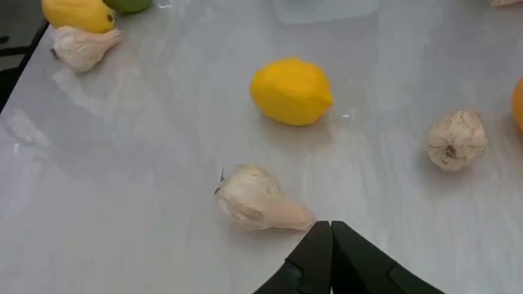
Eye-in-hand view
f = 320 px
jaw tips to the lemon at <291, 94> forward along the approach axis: 15 cm
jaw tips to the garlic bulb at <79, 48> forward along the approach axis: 23 cm
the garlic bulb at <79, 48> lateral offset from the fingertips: left by 22 cm
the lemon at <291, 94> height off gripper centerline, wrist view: up by 3 cm
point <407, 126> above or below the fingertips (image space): above
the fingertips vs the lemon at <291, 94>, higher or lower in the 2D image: lower
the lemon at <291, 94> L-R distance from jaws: left by 2 cm
